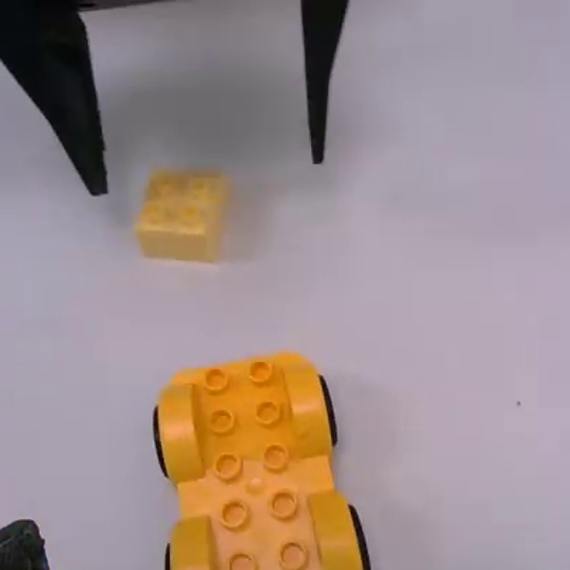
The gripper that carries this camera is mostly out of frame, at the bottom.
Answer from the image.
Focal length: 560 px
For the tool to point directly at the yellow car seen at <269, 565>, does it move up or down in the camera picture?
Down.
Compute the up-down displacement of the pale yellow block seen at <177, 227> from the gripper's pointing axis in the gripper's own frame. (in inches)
Up by 0.6 inches.
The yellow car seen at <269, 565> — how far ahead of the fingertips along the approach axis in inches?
2.0 inches.
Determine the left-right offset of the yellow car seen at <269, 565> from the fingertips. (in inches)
Left by 0.5 inches.
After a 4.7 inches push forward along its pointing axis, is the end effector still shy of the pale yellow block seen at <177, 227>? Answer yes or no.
Yes.
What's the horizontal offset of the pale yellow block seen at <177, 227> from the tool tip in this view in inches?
Left by 2.3 inches.
